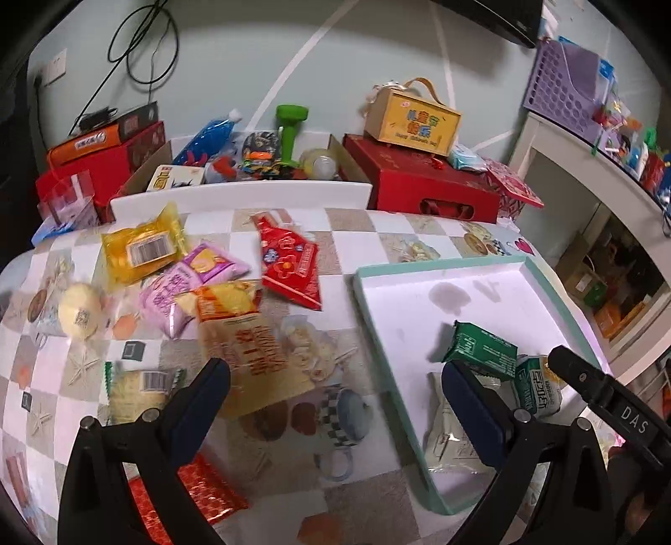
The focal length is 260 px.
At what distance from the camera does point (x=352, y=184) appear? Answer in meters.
0.355 m
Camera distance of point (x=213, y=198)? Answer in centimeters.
31.0 cm
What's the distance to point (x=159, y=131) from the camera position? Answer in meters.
0.414 m
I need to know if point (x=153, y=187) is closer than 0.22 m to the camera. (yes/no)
No
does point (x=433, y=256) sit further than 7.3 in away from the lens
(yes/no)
Yes
